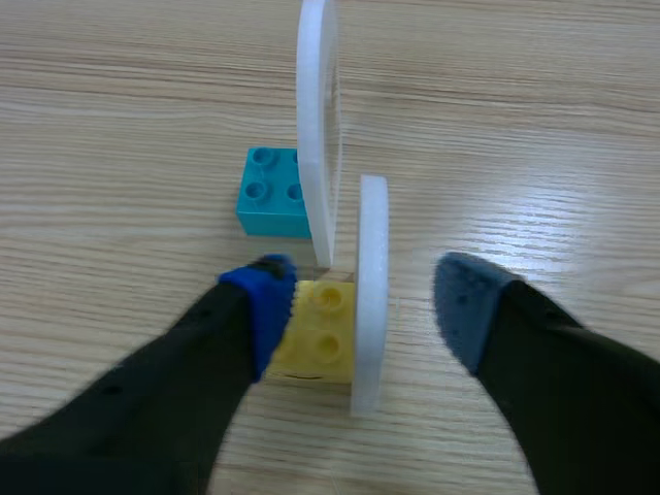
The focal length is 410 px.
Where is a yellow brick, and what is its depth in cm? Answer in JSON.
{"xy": [320, 333], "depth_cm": 13.0}
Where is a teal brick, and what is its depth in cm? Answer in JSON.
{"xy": [271, 194], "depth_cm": 15.6}
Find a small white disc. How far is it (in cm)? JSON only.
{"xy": [370, 300], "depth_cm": 9.2}
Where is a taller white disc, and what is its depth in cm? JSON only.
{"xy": [318, 124], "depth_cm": 10.1}
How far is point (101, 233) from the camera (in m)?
0.175
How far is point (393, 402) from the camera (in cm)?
14.6
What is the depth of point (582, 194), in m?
0.184
